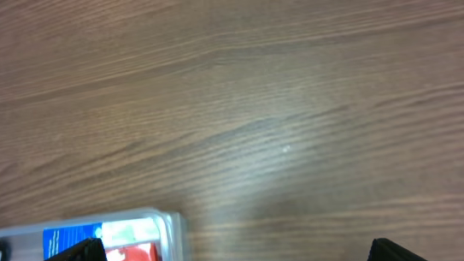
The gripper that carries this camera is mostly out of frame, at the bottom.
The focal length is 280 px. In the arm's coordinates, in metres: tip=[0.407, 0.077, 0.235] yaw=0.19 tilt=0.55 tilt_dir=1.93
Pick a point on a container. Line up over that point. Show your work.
Container: at (23, 238)
Where the gripper would land: (254, 203)
Gap right in the image ~ -0.311 m
Gap up in the image ~ -0.050 m
Image right, in the arm's axes = (cos(yaw), sin(yaw)) = (cos(0.19), sin(0.19)) = (0.982, 0.189)
Image up, in the arm's axes = (-sin(yaw), cos(yaw)) = (-0.189, 0.982)
Move = gap right * image right + gap up * image up = -0.311 * (0.982, 0.189) + (-0.050) * (-0.189, 0.982) = (-0.296, -0.108) m
New position = tip + move = (0.407, 0.077) + (-0.296, -0.108) = (0.111, -0.031) m
Length of the move = sqrt((-0.296)**2 + (-0.108)**2) = 0.315 m
Lined up already (within 0.02 m)? 0.315 >= 0.02, so no
